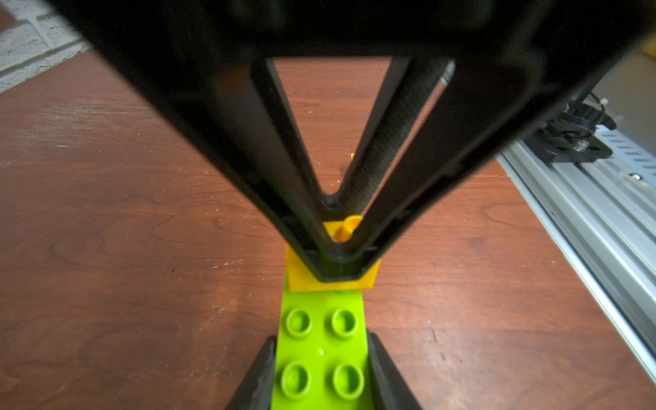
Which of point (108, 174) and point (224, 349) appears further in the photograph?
point (108, 174)

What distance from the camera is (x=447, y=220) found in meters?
0.19

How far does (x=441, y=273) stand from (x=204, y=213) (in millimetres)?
194

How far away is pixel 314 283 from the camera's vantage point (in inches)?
3.73

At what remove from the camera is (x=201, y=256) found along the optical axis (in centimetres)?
17.4

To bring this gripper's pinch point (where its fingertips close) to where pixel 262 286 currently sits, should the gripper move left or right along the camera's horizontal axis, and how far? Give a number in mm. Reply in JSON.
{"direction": "left", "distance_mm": 42}

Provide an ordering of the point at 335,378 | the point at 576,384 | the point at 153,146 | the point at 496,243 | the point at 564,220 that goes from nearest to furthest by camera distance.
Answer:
the point at 335,378
the point at 576,384
the point at 496,243
the point at 564,220
the point at 153,146

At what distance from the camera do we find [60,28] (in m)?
0.44

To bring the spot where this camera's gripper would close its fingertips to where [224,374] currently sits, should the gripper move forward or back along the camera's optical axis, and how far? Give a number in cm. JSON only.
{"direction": "forward", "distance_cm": 3.5}

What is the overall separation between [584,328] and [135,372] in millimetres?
274

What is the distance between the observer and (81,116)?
30.3cm

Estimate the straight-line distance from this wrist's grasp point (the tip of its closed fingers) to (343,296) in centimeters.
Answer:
1.9

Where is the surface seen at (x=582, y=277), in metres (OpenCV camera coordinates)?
(0.190, 0.045, 0.168)

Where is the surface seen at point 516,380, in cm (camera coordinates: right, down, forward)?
(10.8, 8.8, 12.8)

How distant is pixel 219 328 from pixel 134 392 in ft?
0.16

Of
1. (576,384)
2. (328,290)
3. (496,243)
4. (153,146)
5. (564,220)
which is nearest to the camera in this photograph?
(328,290)

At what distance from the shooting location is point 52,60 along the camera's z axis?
0.43m

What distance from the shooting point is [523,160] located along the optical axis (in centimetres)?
25.6

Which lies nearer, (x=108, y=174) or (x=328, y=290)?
(x=328, y=290)

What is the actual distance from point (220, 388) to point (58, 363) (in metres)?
0.10

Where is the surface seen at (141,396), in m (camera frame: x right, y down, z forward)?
(-0.099, 0.094, 0.124)

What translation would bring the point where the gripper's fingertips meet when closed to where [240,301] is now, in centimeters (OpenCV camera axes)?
(-5.6, 0.6, 5.9)

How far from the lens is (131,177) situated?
0.740 feet

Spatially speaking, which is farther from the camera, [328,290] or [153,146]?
[153,146]

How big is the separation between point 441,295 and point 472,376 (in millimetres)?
43

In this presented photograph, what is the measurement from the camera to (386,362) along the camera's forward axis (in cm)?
7.5

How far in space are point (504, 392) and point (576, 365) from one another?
4.9 cm
